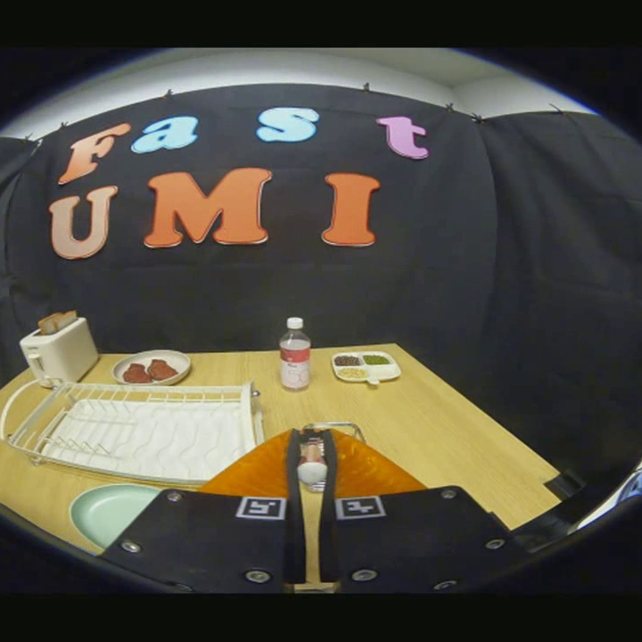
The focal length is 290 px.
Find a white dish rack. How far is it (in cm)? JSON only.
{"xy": [154, 433], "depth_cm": 42.9}
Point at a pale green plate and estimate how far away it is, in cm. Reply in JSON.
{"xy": [106, 506], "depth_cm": 24.2}
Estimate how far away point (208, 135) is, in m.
0.572
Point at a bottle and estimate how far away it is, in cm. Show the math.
Position in the image: (292, 344)
Edge pixels: (295, 317), (295, 390)
Size in the image = 390 − 317 = 73 px
Real size ≈ 15.5 cm
Depth = focal length × real size / size in the image = 290 × 15.5 / 73 = 61.6 cm
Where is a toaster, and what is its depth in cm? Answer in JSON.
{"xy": [59, 353], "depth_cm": 48.1}
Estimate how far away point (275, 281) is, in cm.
75.0
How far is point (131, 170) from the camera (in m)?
0.564
